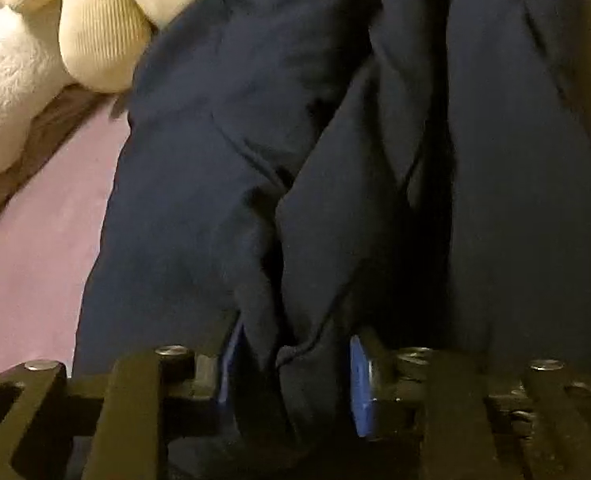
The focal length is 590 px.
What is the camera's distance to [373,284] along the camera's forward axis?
15.2 cm

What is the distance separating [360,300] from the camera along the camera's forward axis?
150mm

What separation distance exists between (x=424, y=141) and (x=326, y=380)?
8.3 cm

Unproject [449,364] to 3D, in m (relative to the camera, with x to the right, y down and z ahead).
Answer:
(0.025, 0.021, 0.094)

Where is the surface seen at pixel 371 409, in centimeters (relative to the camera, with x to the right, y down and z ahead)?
(1.3, 2.9, 9.6)

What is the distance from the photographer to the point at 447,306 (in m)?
0.165

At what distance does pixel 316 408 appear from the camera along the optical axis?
0.477ft

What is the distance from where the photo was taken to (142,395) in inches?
3.28

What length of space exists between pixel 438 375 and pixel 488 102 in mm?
126

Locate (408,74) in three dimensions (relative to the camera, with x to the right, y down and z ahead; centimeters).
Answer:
(4.0, -5.9, 20.2)

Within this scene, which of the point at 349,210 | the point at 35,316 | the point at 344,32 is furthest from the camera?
the point at 35,316

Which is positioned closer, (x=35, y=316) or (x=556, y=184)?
(x=556, y=184)

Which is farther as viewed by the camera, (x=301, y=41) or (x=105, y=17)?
(x=105, y=17)

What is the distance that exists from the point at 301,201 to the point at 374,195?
0.021 meters

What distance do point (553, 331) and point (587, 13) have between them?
19.6 centimetres

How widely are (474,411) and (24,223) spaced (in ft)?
3.272

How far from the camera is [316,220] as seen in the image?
161 millimetres

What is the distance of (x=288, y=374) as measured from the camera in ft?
0.477

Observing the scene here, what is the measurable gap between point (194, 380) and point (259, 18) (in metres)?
0.198

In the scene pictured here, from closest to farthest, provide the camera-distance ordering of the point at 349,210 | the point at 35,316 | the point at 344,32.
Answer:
the point at 349,210 < the point at 344,32 < the point at 35,316

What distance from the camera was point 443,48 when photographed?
0.711 ft

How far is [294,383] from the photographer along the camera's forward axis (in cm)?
14.5

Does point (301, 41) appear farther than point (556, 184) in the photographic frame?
Yes
